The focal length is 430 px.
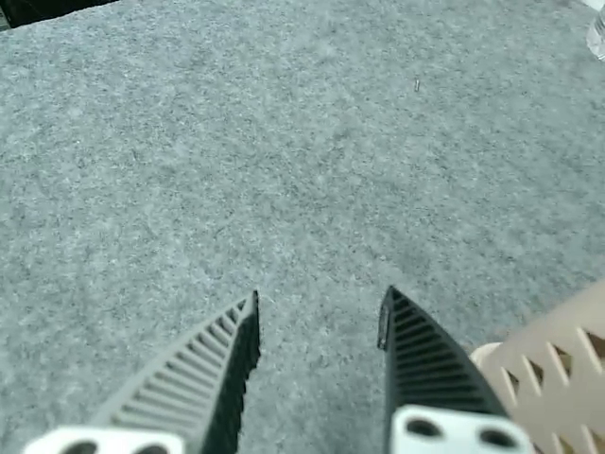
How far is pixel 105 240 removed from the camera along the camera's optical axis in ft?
0.600

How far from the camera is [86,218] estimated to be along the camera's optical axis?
186 millimetres

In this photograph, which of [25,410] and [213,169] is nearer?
[25,410]

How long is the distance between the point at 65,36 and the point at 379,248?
0.655ft

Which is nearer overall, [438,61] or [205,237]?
[205,237]

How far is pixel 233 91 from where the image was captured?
232mm

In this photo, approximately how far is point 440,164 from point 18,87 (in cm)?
21.6

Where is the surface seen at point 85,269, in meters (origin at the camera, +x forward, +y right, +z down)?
(0.176, -0.084, 0.019)

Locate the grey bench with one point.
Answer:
(283, 142)

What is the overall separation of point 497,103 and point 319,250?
0.491 ft

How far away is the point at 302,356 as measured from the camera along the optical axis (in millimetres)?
174

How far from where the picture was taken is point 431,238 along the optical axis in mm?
205

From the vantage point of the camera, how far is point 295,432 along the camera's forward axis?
0.526 feet

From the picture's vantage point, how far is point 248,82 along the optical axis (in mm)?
236

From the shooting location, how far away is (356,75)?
25.0 cm

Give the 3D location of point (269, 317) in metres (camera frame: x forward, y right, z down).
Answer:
(0.179, -0.009, 0.039)

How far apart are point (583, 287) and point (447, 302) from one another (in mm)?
69
